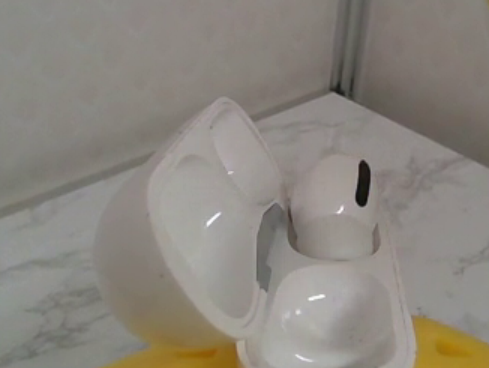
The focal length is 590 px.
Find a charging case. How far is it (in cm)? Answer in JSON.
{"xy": [201, 268], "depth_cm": 6.5}
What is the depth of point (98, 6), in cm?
57.9
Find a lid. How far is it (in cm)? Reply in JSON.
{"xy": [174, 248], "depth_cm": 6.0}
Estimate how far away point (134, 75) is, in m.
0.65
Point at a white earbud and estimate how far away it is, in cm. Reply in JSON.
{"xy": [335, 208], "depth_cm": 9.4}
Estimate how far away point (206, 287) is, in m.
0.06
